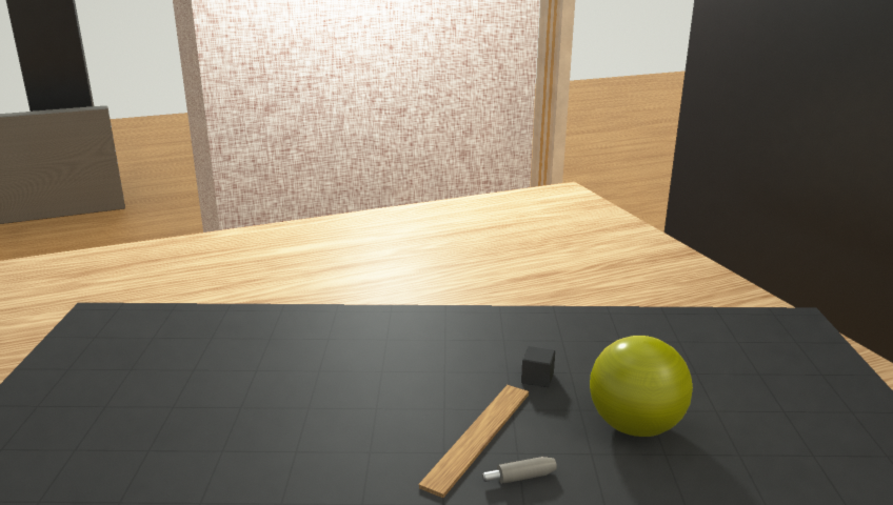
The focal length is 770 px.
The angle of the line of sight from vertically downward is 66 deg.
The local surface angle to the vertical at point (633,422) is 14 deg.
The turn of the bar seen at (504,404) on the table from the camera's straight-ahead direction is 30 deg.
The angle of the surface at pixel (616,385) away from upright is 25 deg.
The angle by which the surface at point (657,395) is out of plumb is 24 deg.
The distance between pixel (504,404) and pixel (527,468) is 8 cm.
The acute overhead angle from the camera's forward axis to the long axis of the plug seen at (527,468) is 74 deg.
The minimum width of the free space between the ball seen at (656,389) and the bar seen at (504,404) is 5 cm.
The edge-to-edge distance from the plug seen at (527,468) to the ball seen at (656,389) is 5 cm.
